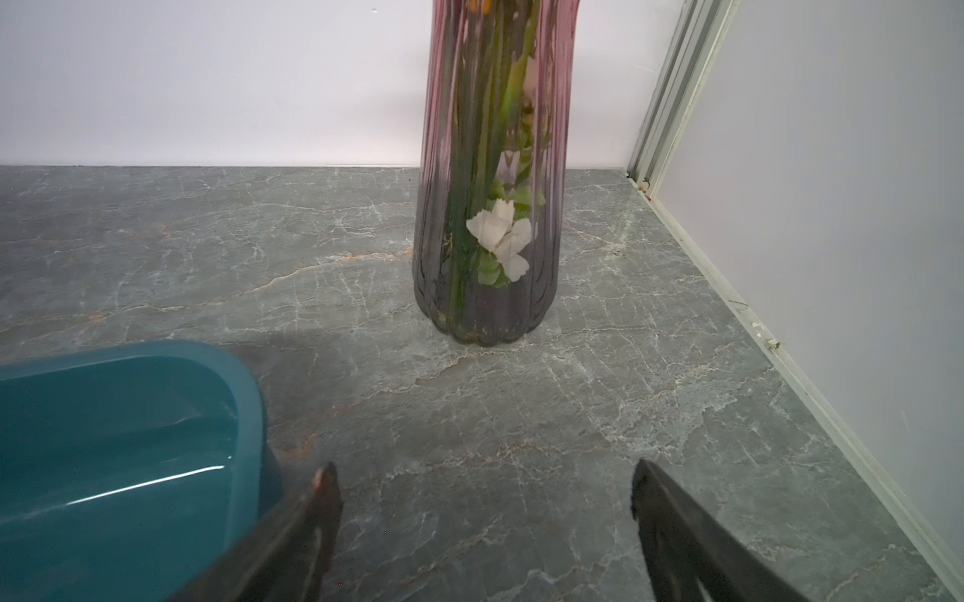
The side of the gripper that the teal tray at pixel (135, 452) is on is the left.
Seen from the camera, the teal tray at pixel (135, 452) lies at a depth of 14.4 cm.
